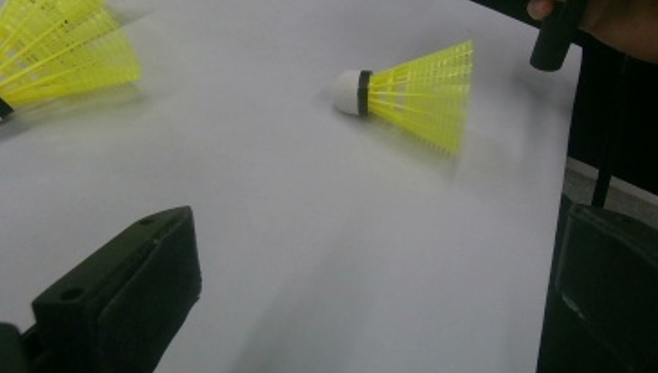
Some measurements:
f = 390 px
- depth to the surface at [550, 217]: 8.6 inches
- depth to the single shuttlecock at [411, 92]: 8.6 inches
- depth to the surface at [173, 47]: 10.3 inches
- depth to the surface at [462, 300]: 6.7 inches
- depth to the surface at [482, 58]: 13.7 inches
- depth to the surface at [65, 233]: 6.1 inches
